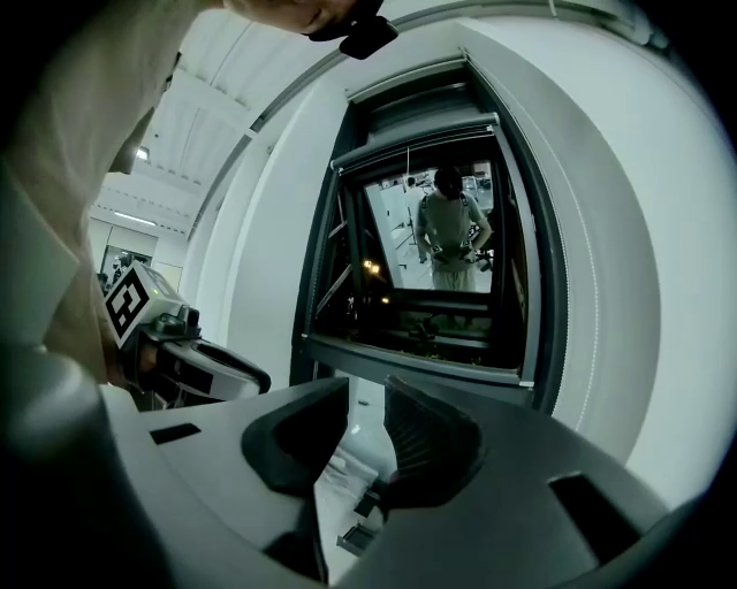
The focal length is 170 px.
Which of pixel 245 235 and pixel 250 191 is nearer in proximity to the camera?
pixel 245 235

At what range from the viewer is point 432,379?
0.402 meters

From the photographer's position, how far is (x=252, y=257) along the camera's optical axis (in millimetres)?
484

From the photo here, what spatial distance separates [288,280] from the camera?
0.606 meters

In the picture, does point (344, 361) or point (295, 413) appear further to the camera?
point (344, 361)

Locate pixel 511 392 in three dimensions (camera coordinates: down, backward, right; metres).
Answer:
(0.236, -0.296, 0.339)

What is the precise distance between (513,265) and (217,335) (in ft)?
5.644

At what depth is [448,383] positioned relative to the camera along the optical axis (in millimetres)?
380

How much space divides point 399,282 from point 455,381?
0.954m

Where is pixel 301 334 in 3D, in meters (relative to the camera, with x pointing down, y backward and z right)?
(0.171, -0.652, -0.252)

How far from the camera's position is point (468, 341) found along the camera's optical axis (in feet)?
2.256

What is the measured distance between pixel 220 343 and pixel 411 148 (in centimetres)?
95.2

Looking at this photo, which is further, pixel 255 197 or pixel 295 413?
pixel 255 197

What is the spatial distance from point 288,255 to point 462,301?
94.1 centimetres

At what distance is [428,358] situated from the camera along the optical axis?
1.436ft

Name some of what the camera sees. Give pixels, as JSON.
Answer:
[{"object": "covering", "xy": [413, 129]}, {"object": "black-framed glass window", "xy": [438, 266]}, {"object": "white wall", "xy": [645, 288]}]

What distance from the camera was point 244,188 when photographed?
3.770ft

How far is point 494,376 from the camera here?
33.0cm
